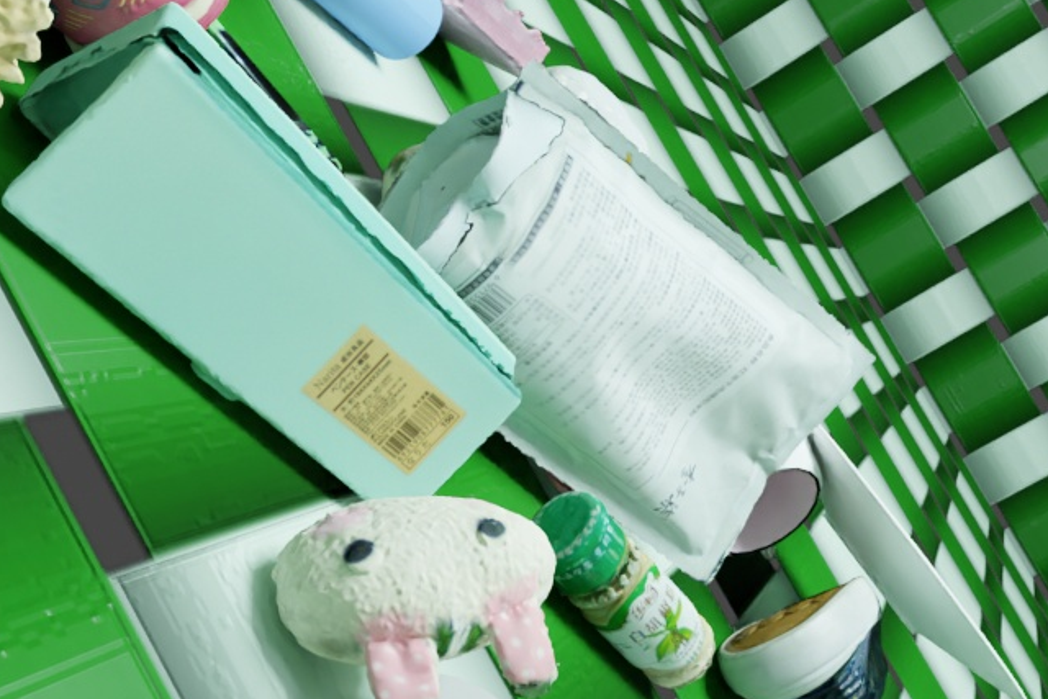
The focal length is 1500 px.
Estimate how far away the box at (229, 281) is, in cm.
49.3
